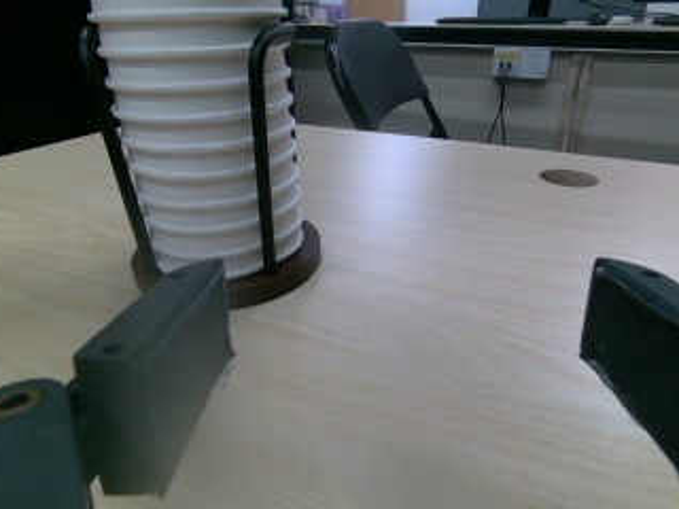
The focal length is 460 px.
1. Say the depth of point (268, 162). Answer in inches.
8.5 in
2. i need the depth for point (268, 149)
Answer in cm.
21.6 cm
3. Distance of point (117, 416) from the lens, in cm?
6.8 cm
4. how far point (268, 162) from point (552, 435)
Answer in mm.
163 mm
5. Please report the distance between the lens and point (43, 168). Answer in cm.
46.8 cm
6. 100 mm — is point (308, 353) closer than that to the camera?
No
